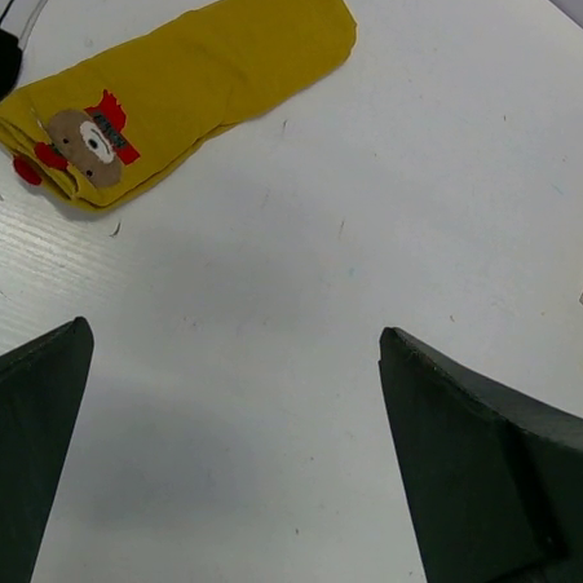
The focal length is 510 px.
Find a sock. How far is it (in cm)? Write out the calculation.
Pixel: (96, 131)
Edge pixels: (152, 32), (202, 142)
Span in pixels = √((202 − 152)² + (142 − 32)²) = 121 px
True span ≈ 7.8 cm
Depth = focal length × true span ÷ span in pixels = 510 × 7.8 ÷ 121 = 32.9 cm
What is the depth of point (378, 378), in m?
0.388
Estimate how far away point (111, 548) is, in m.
0.309
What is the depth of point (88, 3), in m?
0.327
